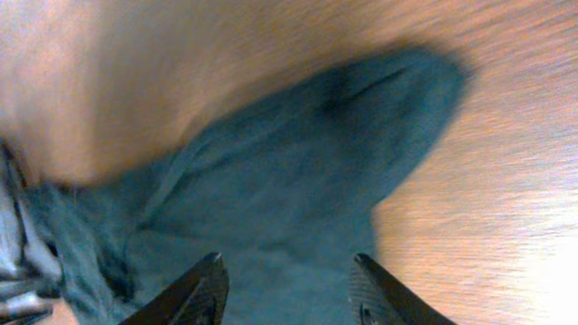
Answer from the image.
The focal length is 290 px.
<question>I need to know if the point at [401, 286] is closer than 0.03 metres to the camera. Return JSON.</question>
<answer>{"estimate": false}</answer>
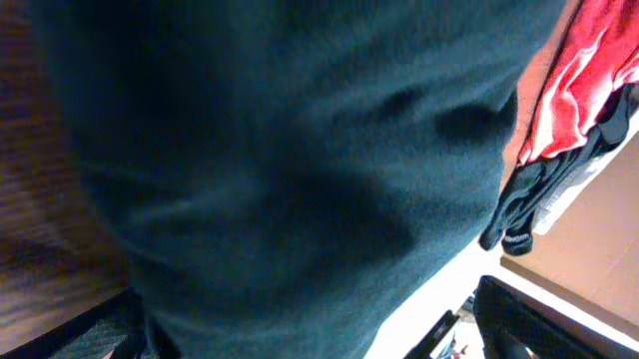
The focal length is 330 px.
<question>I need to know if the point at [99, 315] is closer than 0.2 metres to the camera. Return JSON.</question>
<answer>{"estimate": true}</answer>
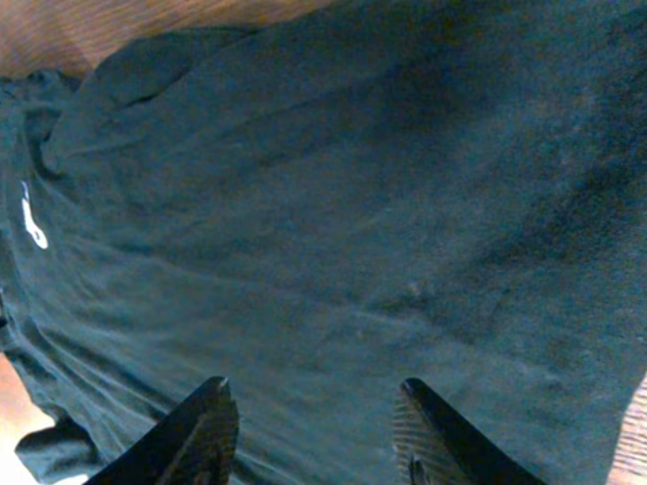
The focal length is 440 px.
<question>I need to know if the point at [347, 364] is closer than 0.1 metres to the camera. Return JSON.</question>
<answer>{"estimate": false}</answer>
